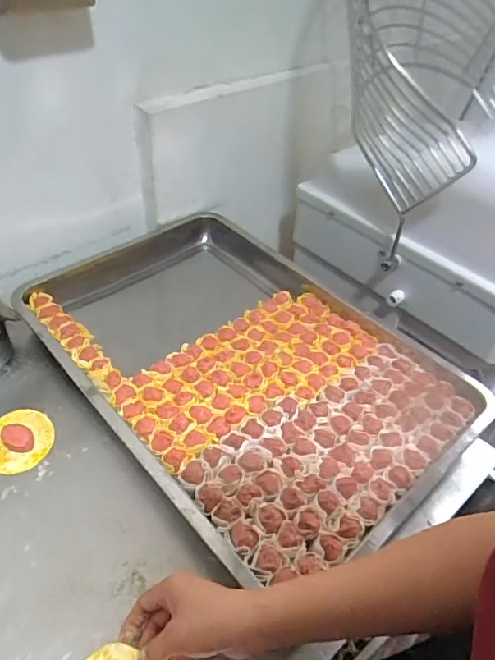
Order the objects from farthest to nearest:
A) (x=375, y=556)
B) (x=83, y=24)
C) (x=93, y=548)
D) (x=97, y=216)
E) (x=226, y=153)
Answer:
1. (x=226, y=153)
2. (x=97, y=216)
3. (x=83, y=24)
4. (x=93, y=548)
5. (x=375, y=556)

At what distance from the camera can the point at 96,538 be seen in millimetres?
510

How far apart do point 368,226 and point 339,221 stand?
75 mm

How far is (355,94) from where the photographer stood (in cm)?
75.8

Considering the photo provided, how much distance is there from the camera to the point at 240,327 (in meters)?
0.701

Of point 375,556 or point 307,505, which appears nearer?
point 375,556

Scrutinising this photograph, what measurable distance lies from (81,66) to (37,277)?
32.4 cm

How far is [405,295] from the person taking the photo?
839 mm

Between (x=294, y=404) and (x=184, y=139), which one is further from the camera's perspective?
(x=184, y=139)

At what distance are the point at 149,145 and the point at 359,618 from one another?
2.321 feet

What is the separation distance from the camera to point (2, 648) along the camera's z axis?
43.3 cm

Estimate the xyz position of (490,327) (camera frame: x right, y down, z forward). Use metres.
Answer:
(0.375, -0.003, 0.745)

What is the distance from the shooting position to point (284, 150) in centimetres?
101.0

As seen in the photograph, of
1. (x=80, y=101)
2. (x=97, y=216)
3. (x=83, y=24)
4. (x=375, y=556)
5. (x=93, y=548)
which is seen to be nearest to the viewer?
(x=375, y=556)

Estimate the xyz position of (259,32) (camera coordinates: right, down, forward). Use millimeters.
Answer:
(22, -524, 832)

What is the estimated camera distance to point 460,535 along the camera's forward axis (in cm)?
37.5

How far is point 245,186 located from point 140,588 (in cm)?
79.7

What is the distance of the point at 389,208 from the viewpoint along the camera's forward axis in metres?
0.760

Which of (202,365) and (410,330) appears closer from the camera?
(202,365)

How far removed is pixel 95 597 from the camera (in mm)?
467

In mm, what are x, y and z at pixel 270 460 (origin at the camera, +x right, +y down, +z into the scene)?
(26, 149, 549)

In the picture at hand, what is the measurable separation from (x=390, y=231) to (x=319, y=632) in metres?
0.606

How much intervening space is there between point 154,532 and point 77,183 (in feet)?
1.742
